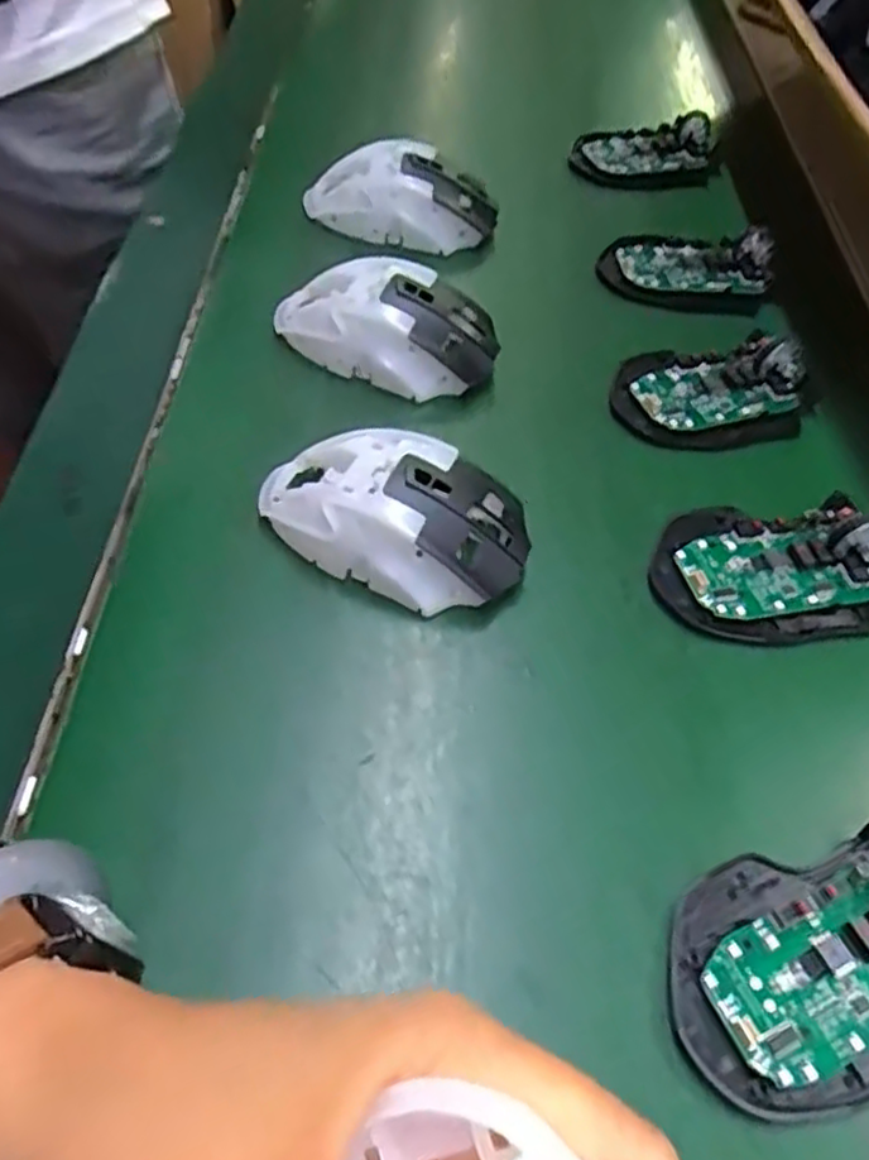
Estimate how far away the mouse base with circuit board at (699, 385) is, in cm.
42.9
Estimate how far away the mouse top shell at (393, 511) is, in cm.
34.6
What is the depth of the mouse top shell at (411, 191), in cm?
48.2
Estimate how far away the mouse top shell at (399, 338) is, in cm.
41.5
